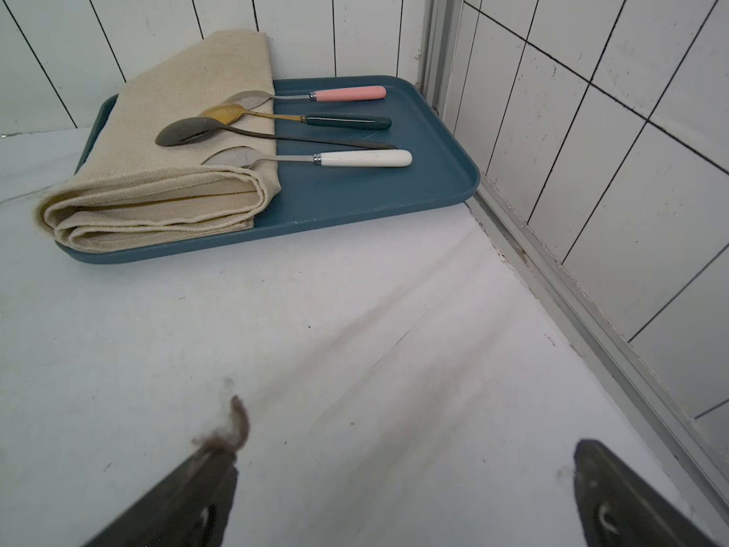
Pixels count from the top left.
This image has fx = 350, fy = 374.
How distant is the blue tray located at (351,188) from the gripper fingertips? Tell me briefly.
24.1 centimeters in a straight line.
